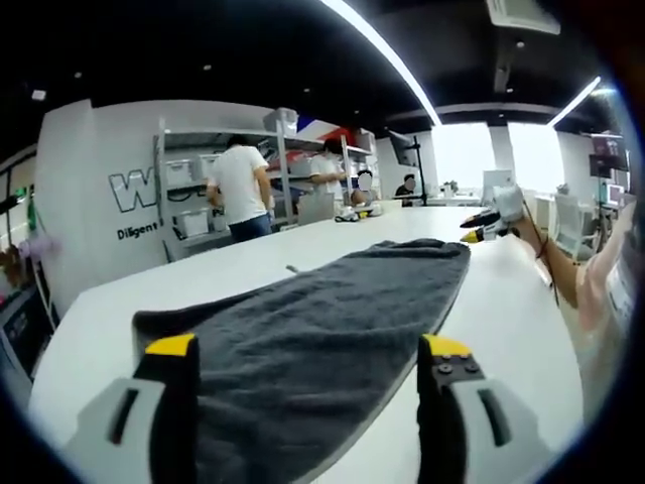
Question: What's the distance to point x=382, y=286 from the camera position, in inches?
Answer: 14.5 inches

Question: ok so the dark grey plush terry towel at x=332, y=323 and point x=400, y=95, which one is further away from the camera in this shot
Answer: point x=400, y=95

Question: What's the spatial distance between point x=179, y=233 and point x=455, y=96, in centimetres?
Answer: 544.7 centimetres

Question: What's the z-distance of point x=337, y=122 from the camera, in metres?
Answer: 4.502 metres

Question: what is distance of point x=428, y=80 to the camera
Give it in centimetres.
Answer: 259.0 centimetres

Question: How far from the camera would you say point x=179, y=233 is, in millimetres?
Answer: 1835 millimetres

